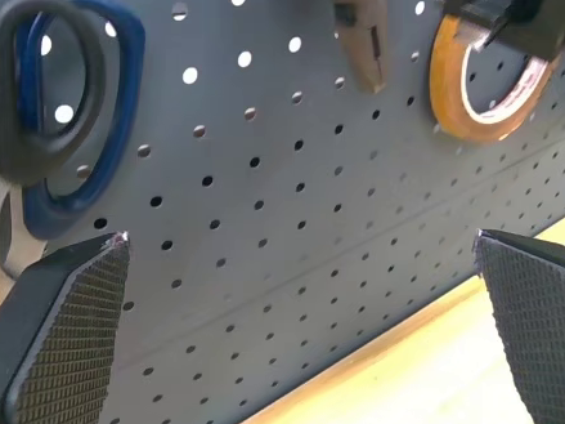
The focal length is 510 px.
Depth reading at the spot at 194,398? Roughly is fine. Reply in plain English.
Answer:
The depth is 0.28 metres.
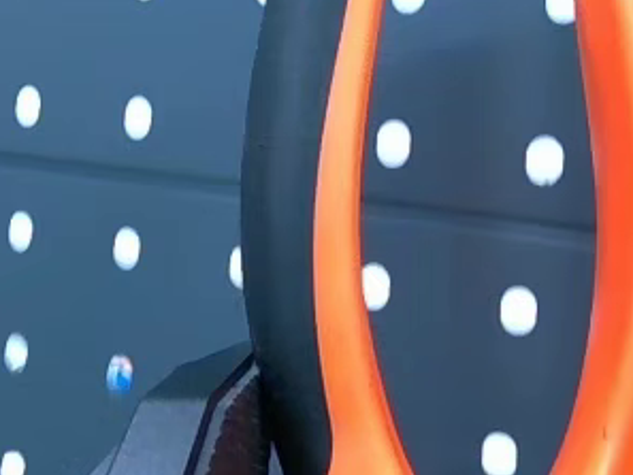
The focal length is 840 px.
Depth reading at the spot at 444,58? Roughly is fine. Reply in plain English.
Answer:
The depth is 0.14 metres.
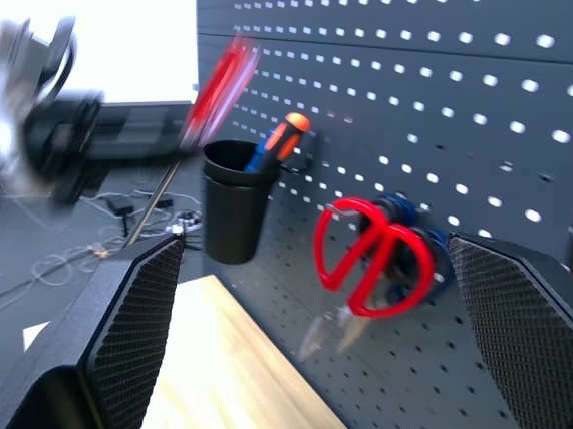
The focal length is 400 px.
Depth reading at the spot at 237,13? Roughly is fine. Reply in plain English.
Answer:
The depth is 0.47 metres.
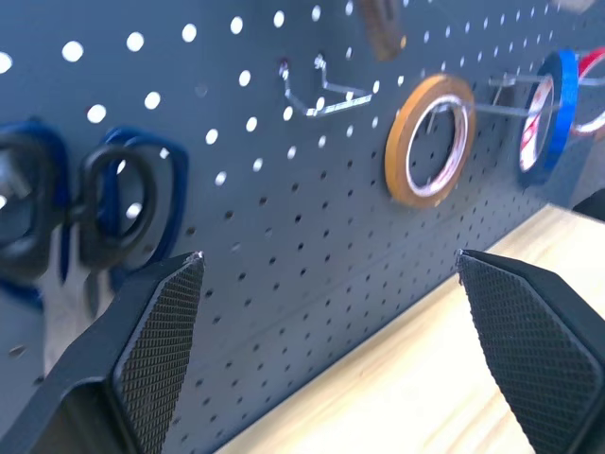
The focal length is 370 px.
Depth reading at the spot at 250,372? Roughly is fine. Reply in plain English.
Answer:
The depth is 0.29 metres.
